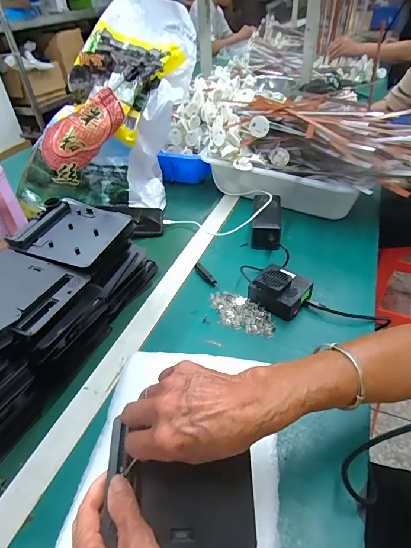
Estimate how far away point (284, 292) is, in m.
0.517
